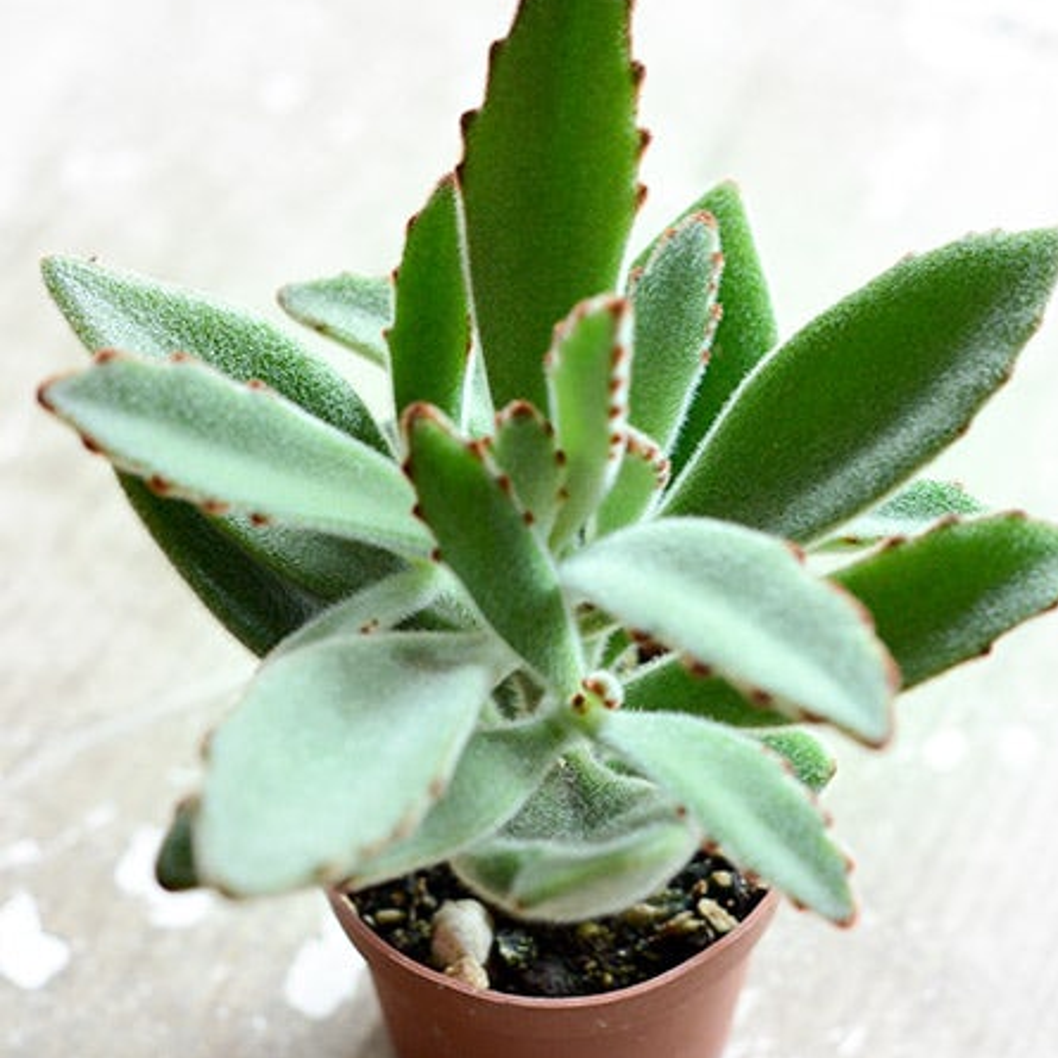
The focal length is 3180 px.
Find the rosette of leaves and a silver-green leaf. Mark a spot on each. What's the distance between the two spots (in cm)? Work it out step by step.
Rosette of leaves: pixel (562, 512), depth: about 42.5 cm
Silver-green leaf: pixel (236, 450), depth: about 40.2 cm
Difference in the image plane: about 4.1 cm
Depth difference = 42.5 - 40.2 = 2.3 cm
Total distance = sqrt(difference in the image plane^2 + depth difference^2) = sqrt(4.1^2 + 2.3^2) = 4.7 cm
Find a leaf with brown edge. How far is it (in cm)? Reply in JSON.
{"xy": [550, 162], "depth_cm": 42.8}
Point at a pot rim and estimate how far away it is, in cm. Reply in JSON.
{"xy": [545, 1002], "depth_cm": 46.2}
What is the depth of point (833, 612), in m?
0.383
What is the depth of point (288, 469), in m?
0.407
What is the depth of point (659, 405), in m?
0.445
